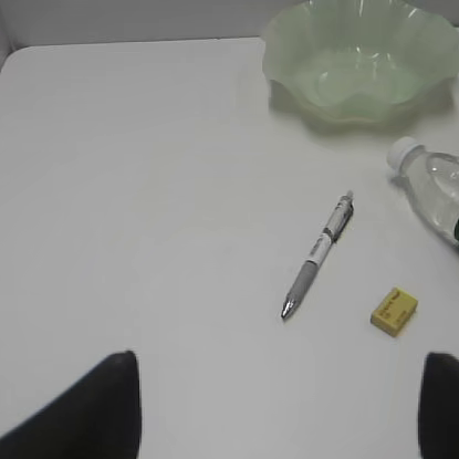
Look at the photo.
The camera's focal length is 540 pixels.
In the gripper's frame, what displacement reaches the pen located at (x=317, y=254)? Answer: right 1.5 in, then down 3.7 in, then forward 12.1 in
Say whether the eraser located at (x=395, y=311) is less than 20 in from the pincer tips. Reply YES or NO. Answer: YES
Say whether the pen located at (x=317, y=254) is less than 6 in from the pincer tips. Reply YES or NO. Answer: NO
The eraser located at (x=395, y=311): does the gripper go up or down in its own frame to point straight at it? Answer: down
